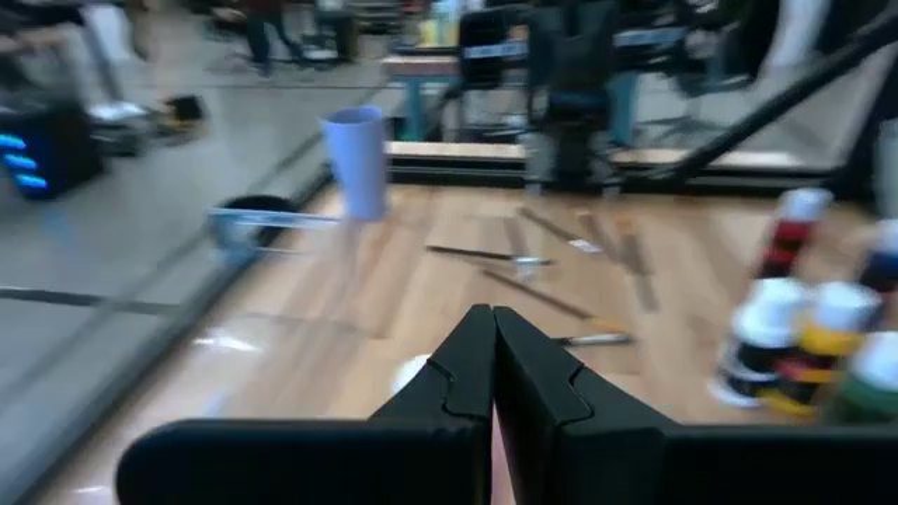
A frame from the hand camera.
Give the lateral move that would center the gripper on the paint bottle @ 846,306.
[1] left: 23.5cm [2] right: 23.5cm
[2]
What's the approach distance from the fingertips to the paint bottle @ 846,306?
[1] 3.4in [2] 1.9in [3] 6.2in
[3]
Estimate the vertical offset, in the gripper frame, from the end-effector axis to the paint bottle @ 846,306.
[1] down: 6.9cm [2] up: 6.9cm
[1]
